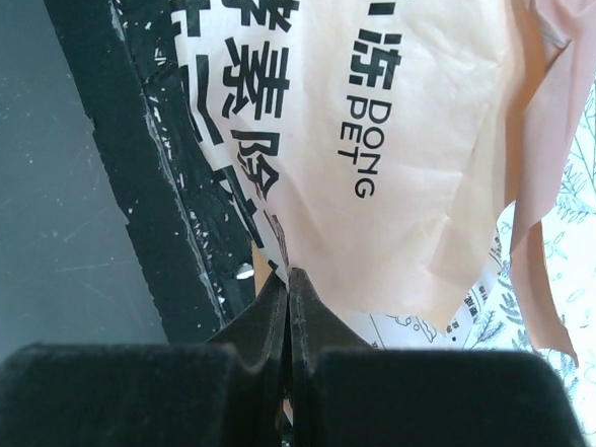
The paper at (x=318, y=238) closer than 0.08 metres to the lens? No
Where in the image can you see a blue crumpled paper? The camera can't see the blue crumpled paper from here.
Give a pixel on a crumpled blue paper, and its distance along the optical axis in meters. I don't see the crumpled blue paper anywhere in the frame.
